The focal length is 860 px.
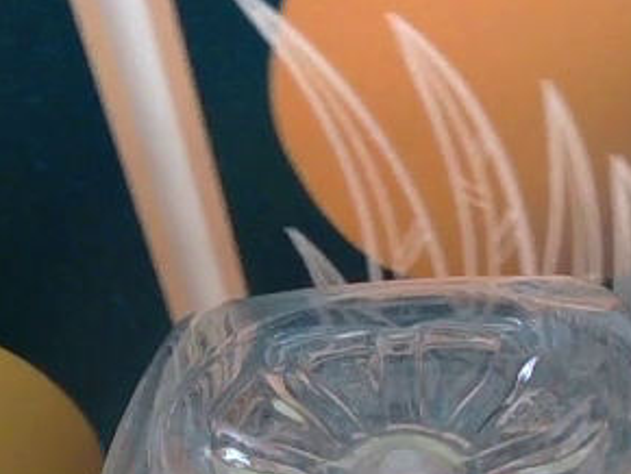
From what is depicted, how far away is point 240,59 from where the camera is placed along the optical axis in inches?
15.23

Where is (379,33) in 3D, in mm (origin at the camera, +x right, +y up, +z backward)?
(28, 86, -375)

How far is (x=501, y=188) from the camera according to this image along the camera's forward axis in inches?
15.90

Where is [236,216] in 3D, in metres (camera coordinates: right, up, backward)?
(-0.038, 0.009, -0.426)

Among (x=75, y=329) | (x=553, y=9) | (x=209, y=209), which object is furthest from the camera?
(x=75, y=329)

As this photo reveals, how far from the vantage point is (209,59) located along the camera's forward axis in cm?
38.8

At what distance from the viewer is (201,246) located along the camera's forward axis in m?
0.44

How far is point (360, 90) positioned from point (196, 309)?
0.15 meters

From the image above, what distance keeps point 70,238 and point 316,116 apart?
0.14 metres

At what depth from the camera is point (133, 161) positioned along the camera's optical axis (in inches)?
16.40

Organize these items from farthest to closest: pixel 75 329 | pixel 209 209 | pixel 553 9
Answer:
pixel 75 329, pixel 209 209, pixel 553 9

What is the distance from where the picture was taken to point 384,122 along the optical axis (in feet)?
1.29

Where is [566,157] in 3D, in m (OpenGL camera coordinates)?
(0.116, 0.037, -0.393)

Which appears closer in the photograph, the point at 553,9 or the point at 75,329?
the point at 553,9

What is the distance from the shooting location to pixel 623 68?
369 mm

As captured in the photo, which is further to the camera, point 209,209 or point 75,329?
point 75,329

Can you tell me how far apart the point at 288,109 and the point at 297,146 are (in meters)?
0.02

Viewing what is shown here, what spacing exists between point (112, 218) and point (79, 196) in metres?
0.02

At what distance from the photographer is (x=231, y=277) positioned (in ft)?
1.46

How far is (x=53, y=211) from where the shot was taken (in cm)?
43.5

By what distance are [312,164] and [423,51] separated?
0.241ft

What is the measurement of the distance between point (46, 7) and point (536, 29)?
20.6 centimetres
